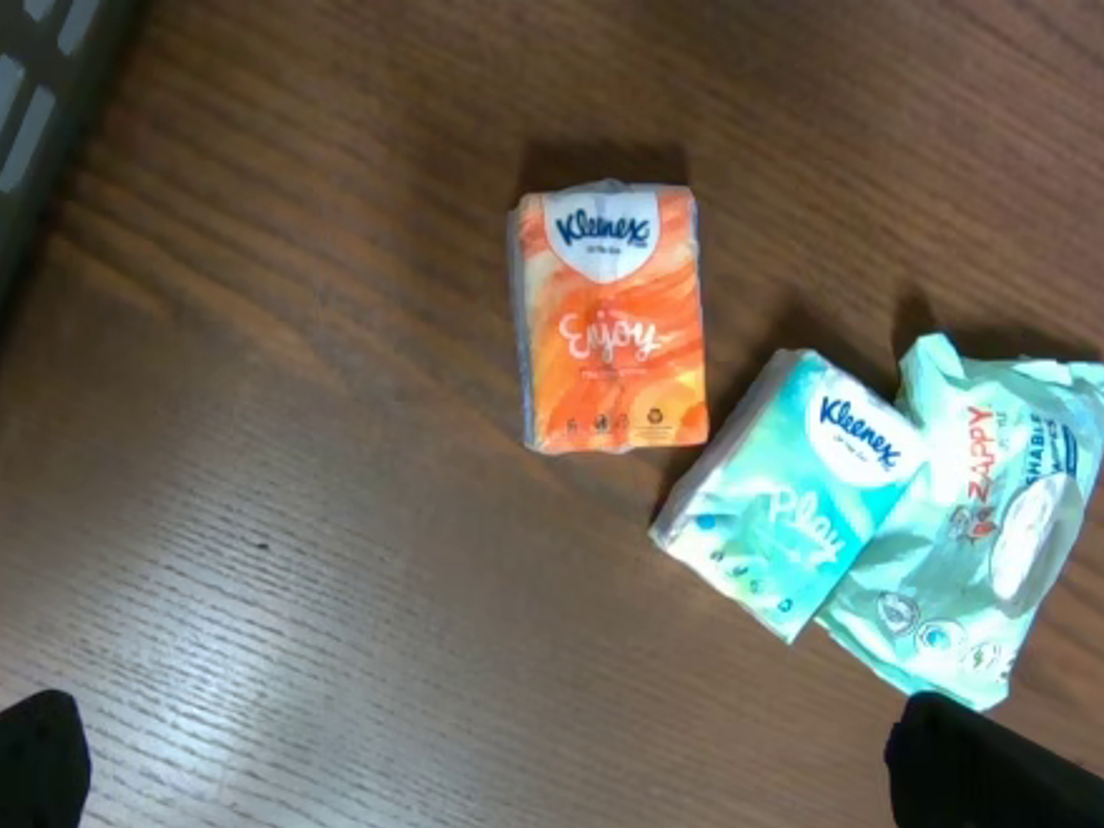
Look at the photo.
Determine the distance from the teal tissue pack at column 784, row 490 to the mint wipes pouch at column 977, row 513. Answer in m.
~0.061 m
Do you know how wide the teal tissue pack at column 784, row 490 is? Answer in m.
Around 0.073 m, I'd say.
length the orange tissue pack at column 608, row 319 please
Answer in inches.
It's 3.0 in long.
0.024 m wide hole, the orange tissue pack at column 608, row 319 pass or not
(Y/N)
N
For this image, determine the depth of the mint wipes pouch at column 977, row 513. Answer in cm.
About 24.3 cm from the camera.
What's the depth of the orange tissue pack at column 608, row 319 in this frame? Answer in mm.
Somewhere near 231 mm.
